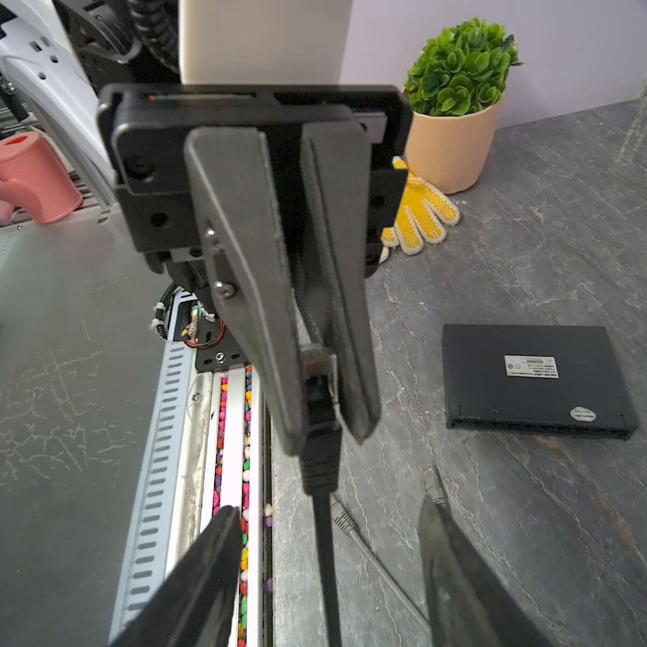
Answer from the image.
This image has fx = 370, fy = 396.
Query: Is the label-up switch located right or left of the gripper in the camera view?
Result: Right.
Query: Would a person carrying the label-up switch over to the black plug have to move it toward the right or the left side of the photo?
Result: Left.
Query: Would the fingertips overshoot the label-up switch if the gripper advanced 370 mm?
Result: Yep.
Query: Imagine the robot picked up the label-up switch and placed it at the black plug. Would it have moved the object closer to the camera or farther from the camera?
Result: Closer.
